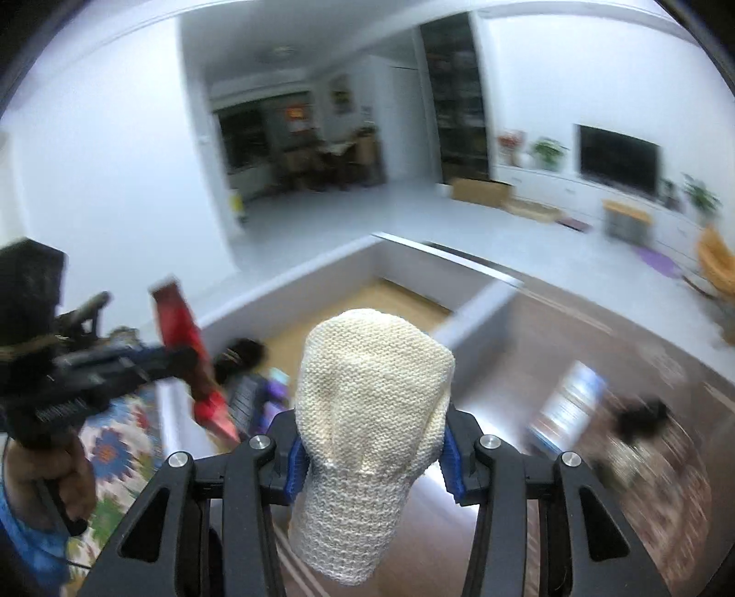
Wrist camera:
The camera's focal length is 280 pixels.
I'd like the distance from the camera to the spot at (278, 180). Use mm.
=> About 4300 millimetres from the camera.
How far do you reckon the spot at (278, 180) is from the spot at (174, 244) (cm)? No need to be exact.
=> I get 320 centimetres.
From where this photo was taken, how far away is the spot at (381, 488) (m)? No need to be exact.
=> About 0.08 metres from the camera.
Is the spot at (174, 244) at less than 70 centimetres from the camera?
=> No
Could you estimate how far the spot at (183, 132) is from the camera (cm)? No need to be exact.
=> The spot at (183, 132) sits about 135 centimetres away.
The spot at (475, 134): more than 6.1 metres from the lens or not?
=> No
